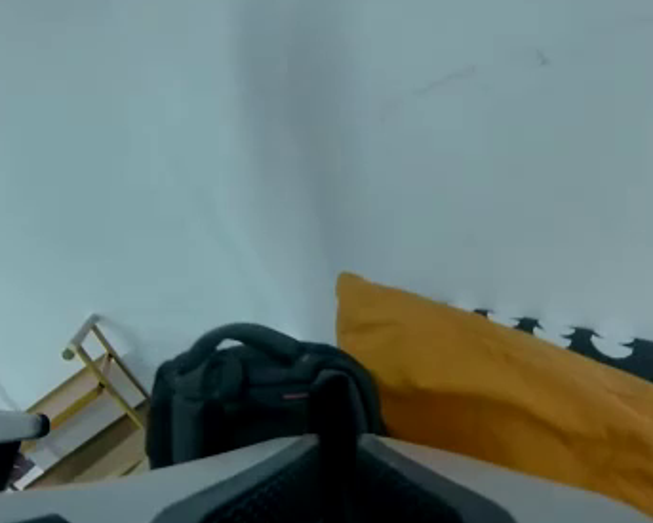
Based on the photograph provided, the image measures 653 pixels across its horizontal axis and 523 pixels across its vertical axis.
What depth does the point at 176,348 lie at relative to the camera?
962mm

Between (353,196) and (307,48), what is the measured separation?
0.238m

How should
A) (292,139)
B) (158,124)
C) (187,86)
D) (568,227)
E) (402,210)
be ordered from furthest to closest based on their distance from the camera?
(158,124), (187,86), (292,139), (402,210), (568,227)

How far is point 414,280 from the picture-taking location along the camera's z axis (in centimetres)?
43.3

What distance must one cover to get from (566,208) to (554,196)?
16mm

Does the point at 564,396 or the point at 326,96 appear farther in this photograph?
the point at 326,96

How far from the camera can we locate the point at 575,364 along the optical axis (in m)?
0.190

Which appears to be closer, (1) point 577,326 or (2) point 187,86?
(1) point 577,326

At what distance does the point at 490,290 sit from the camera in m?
0.334

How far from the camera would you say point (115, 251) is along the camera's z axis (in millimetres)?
835

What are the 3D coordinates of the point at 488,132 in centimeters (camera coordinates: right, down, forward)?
(16.4, -13.8, 26.6)

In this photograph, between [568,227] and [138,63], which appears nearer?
[568,227]

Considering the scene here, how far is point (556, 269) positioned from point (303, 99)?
1.417 ft

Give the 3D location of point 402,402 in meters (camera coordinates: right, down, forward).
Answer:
(0.074, 0.136, 0.253)

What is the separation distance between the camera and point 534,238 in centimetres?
27.1

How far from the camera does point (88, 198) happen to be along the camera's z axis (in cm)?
77.9

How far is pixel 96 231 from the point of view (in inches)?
31.45

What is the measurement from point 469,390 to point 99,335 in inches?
39.77

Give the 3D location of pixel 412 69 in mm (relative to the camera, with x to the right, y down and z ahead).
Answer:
(94, -222, 296)

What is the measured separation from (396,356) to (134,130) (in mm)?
1046

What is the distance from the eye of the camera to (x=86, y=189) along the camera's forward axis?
0.774 meters

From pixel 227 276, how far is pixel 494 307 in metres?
0.913

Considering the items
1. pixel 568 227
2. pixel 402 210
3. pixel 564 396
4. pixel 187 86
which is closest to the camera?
pixel 564 396
